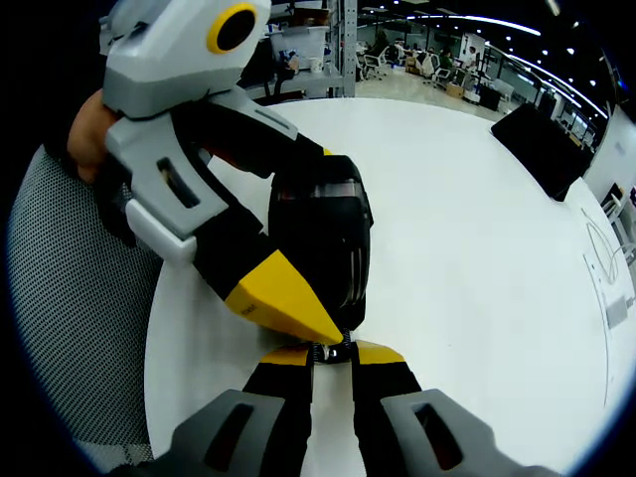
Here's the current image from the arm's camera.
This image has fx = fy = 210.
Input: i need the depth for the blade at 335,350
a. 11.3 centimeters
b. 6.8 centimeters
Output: a
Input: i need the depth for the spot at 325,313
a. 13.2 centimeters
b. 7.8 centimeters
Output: b
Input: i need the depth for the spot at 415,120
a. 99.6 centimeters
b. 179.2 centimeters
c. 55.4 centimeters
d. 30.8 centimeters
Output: d
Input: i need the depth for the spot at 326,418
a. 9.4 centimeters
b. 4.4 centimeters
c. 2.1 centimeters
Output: a
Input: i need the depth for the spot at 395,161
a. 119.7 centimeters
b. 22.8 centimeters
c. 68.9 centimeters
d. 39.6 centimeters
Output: b
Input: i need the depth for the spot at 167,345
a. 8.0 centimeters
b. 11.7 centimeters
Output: b
